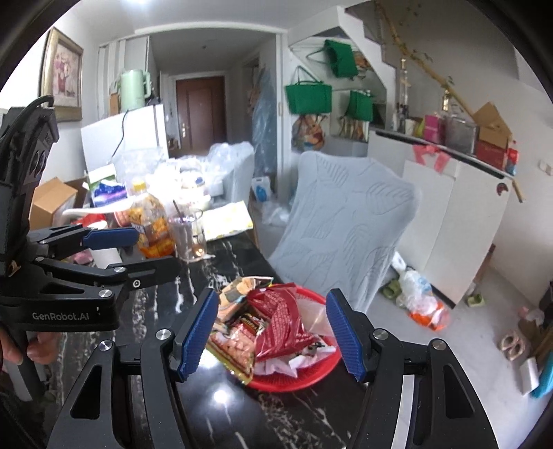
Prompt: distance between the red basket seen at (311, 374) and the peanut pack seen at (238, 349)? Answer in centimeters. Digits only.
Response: 9.9

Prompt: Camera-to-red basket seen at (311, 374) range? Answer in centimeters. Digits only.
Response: 22.4

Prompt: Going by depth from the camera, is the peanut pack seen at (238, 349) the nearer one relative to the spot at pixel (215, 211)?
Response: yes

